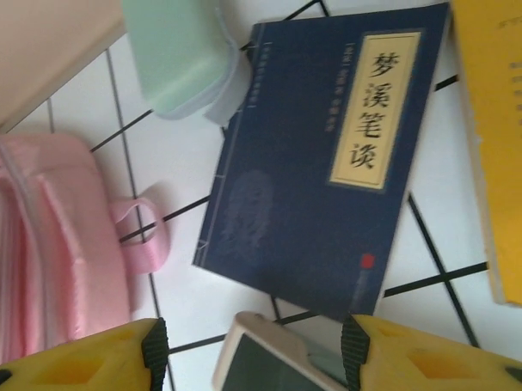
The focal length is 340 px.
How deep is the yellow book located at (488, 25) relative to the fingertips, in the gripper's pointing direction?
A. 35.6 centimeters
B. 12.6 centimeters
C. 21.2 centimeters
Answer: B. 12.6 centimeters
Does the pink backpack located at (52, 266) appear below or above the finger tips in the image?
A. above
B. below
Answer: A. above
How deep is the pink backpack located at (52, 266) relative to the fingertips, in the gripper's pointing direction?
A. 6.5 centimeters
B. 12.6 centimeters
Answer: B. 12.6 centimeters
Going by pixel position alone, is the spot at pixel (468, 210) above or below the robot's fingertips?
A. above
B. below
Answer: A. above
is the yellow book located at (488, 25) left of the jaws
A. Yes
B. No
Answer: B. No
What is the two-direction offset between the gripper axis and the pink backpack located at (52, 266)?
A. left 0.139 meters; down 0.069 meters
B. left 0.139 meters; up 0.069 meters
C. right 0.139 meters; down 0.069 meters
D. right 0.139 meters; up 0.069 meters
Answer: A. left 0.139 meters; down 0.069 meters
